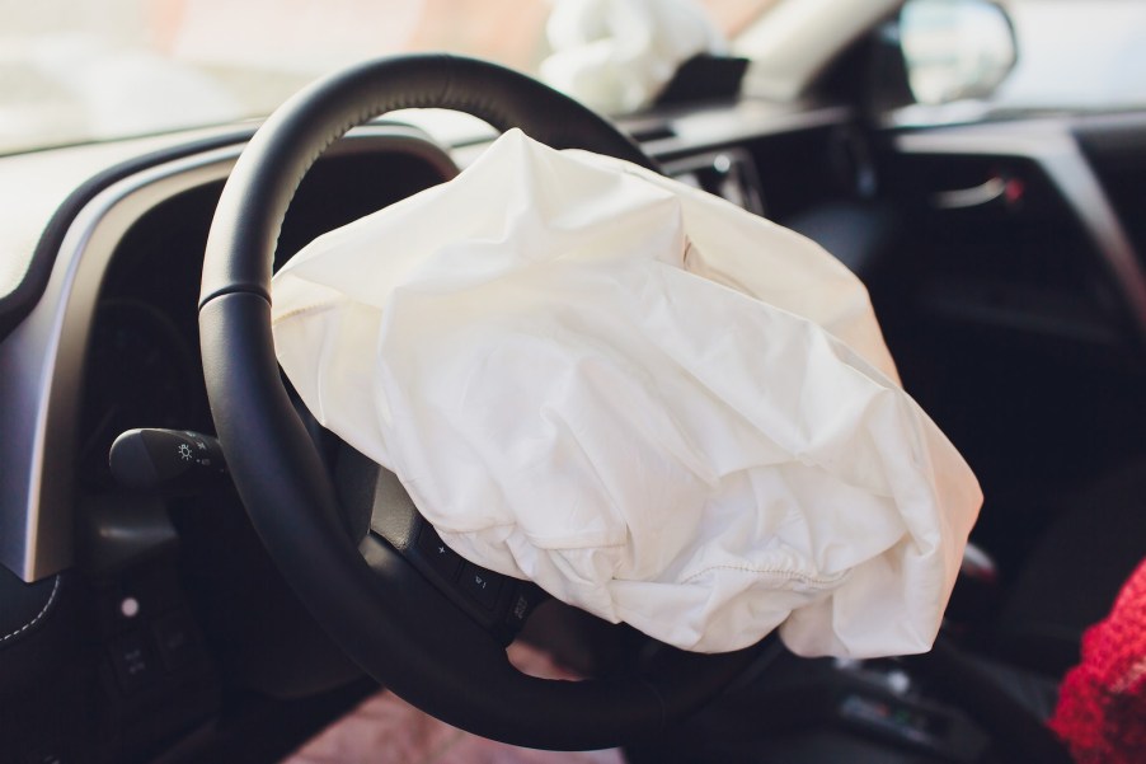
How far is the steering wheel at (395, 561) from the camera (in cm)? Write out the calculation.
Edge pixels: (386, 56), (535, 750)
Physical size ≈ 38.3 cm
Size in pixels = √((535 − 386)² + (750 − 56)²) = 710 px
Focal length ≈ 950 px
Depth = focal length × physical size / size in pixels = 950 × 38.3 / 710 = 51.2 cm
